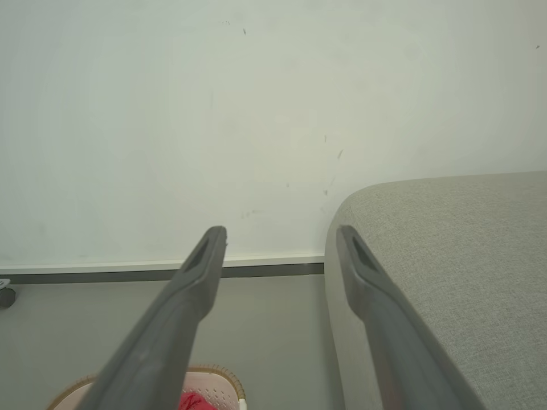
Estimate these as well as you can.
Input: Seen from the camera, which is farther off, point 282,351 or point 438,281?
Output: Point 282,351 is the farther one.
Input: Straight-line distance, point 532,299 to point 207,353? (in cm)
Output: Approximately 58.2cm.
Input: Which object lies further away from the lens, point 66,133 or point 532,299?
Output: Point 66,133 is deeper.
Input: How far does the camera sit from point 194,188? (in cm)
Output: Close to 67.1cm.
